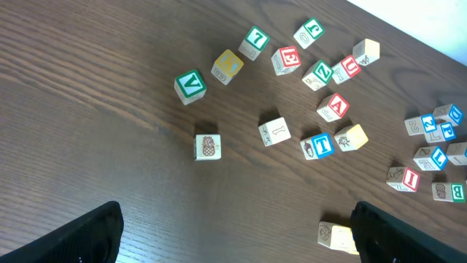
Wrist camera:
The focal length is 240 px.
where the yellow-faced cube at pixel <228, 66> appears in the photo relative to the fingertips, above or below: Above
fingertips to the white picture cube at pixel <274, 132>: 23.1 cm
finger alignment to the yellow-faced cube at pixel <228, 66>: Left by 0.9 cm / up by 1.2 cm
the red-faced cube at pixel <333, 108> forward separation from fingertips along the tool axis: 26.1 cm
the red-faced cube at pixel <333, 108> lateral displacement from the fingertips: Right by 14.5 cm
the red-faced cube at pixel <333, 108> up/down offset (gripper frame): Down by 5.1 cm
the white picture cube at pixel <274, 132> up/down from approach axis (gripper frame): Down by 6.9 cm
